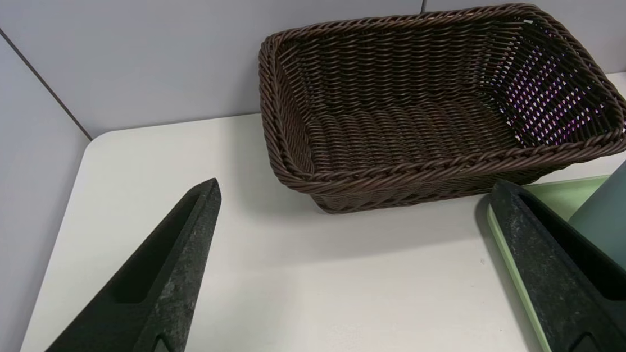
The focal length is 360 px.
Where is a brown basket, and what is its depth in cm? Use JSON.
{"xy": [445, 106], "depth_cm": 42.7}
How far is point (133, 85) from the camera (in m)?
0.40
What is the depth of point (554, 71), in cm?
35.2
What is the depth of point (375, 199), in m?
0.34
